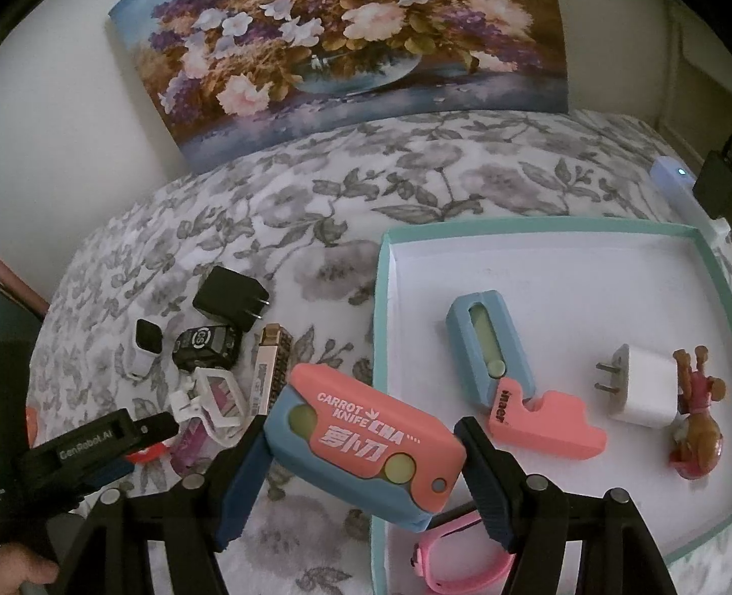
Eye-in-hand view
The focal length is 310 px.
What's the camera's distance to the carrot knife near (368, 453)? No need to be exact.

About 9 cm from the camera.

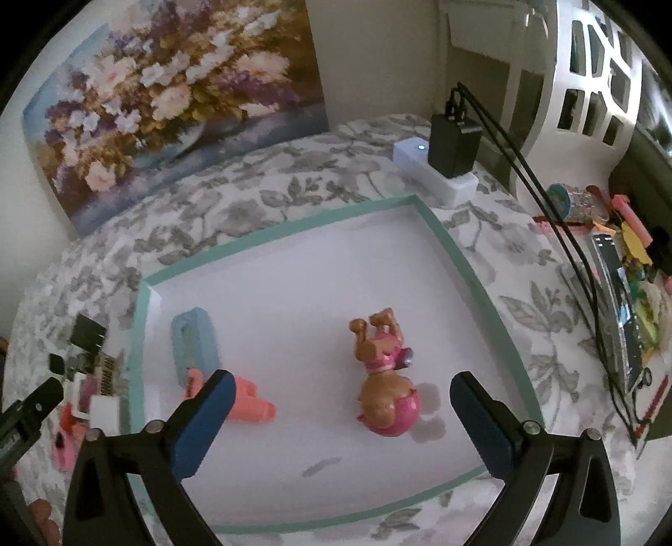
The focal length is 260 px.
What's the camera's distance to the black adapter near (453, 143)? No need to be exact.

About 20 cm from the camera.

